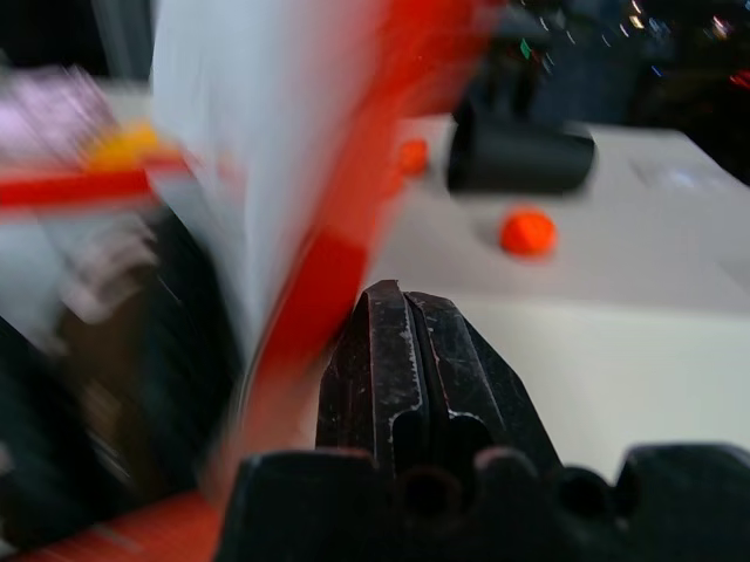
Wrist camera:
Please work out how wide the small orange ball at (527, 228) is. Answer in mm. -> Approximately 43 millimetres.
